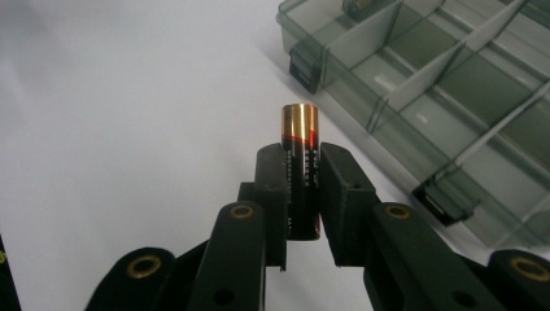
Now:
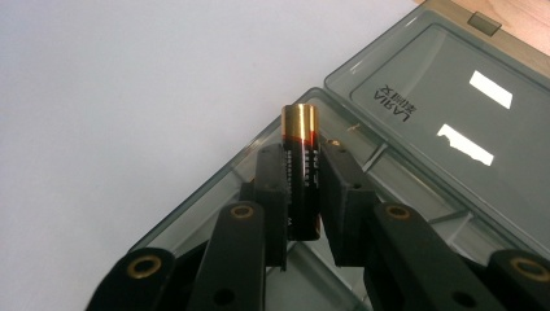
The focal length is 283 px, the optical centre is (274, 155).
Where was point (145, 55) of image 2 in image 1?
out of view
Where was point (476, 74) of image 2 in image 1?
out of view
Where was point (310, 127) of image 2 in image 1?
moved
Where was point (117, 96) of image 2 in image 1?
out of view
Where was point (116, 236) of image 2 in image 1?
[245, 39]
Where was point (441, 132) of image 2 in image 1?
out of view
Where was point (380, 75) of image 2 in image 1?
out of view
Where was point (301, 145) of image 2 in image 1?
moved
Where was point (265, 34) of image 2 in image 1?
out of view
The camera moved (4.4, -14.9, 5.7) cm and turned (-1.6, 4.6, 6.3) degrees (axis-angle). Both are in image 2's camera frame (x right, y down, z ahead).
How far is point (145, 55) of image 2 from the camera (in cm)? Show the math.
Same point in image 1: out of view, so can't triangulate
Depth ~ 22.1 cm
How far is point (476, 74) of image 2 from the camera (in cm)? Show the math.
Same point in image 1: out of view, so can't triangulate
Depth ~ 19.5 cm
